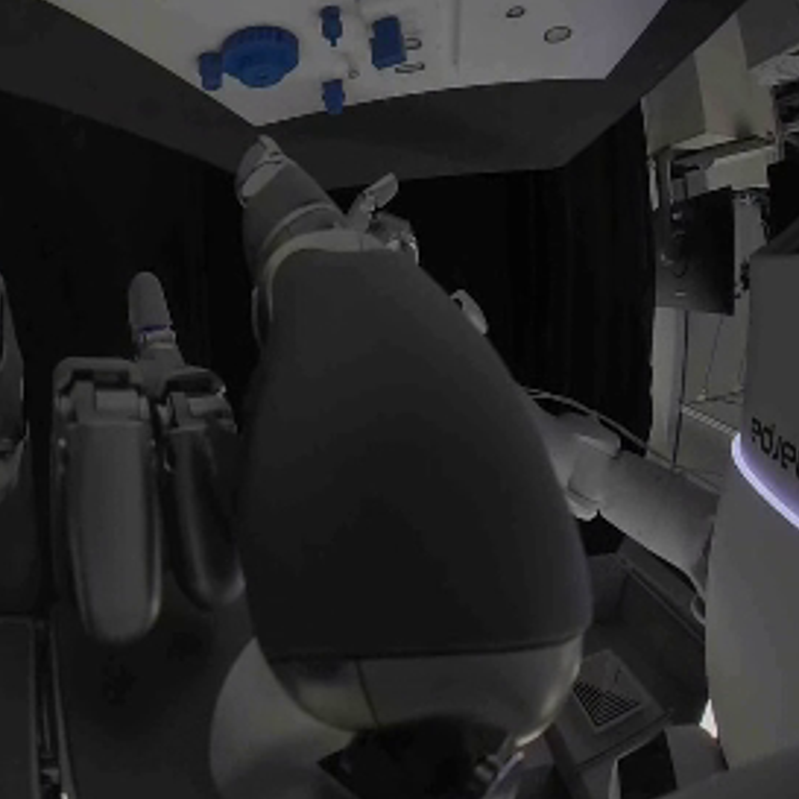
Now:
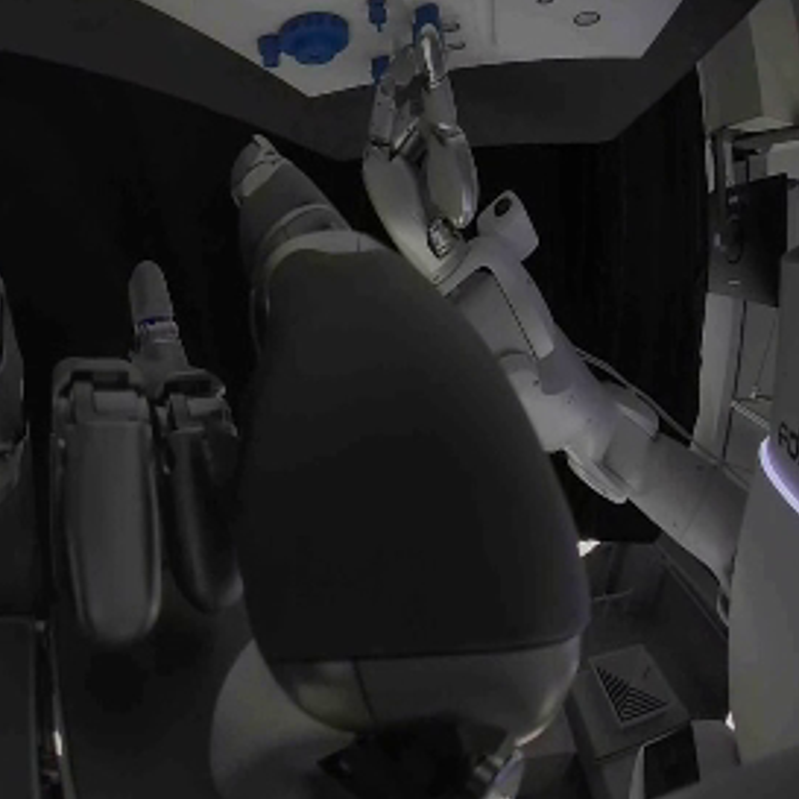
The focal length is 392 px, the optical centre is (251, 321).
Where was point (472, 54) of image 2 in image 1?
[431, 76]
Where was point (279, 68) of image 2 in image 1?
[221, 92]
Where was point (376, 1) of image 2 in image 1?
[330, 13]
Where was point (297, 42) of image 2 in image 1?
[241, 60]
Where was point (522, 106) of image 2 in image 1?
[477, 134]
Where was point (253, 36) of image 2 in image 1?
[191, 54]
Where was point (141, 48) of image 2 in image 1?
[67, 67]
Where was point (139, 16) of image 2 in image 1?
[61, 27]
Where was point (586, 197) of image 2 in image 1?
[534, 223]
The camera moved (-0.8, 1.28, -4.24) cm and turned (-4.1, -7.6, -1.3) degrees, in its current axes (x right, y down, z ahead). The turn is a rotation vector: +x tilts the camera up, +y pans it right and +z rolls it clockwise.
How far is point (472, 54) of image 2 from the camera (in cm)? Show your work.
In image 1: (431, 76)
Lens distortion: too large to triangulate
Depth by eye ≈ 31.7 cm
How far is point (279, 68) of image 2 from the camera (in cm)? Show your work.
In image 1: (221, 92)
Lens distortion: too large to triangulate
Depth by eye ≈ 38.2 cm
